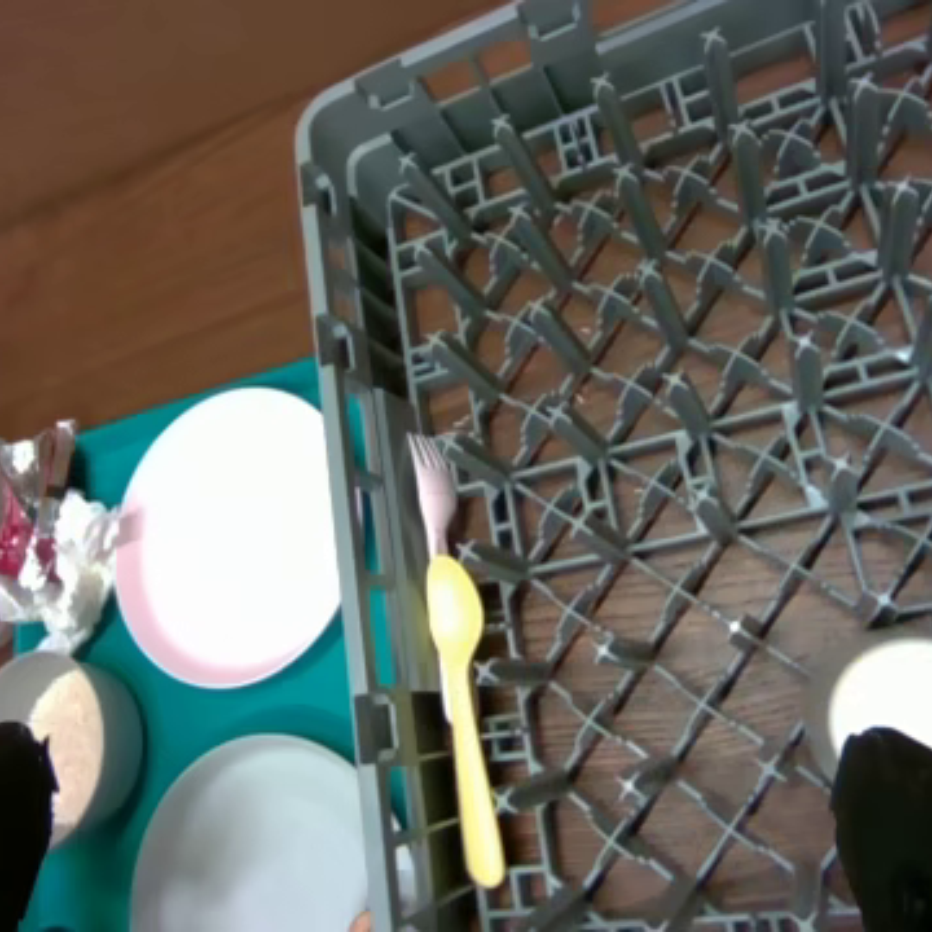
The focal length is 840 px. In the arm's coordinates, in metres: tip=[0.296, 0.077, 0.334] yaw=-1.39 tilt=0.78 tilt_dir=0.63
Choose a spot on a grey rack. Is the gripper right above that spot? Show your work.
Grey rack: at (819, 262)
Where the gripper would land: (722, 703)
Gap right in the image ≈ 0.063 m
Gap up in the image ≈ 0.214 m
Image right, in the arm's axes = (cos(yaw), sin(yaw)) = (cos(-1.39), sin(-1.39)) = (0.180, -0.984)
Image up, in the arm's axes = (-sin(yaw), cos(yaw)) = (0.984, 0.180)
Move = gap right × image right + gap up × image up = 0.063 × (0.180, -0.984) + 0.214 × (0.984, 0.180) = (0.222, -0.023) m
Goal = tip + move = (0.296, 0.077) + (0.222, -0.023) = (0.518, 0.054) m
Distance to move = √(0.222² + (-0.023)²) = 0.223 m
Lined up (within 0.02 m)? 0.223 ≥ 0.02, so no
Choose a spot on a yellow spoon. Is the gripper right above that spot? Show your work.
Yellow spoon: at (451, 591)
Where the gripper would land: (722, 703)
Gap right in the image ≈ -0.120 m
Gap up in the image ≈ 0.052 m
Image right, in the arm's axes = (cos(yaw), sin(yaw)) = (cos(-1.39), sin(-1.39)) = (0.180, -0.984)
Image up, in the arm's axes = (-sin(yaw), cos(yaw)) = (0.984, 0.180)
Move = gap right × image right + gap up × image up = -0.120 × (0.180, -0.984) + 0.052 × (0.984, 0.180) = (0.030, 0.127) m
Goal = tip + move = (0.296, 0.077) + (0.030, 0.127) = (0.326, 0.204) m
Distance to move = √(0.030² + 0.127²) = 0.130 m
Lined up (within 0.02 m)? 0.130 ≥ 0.02, so no
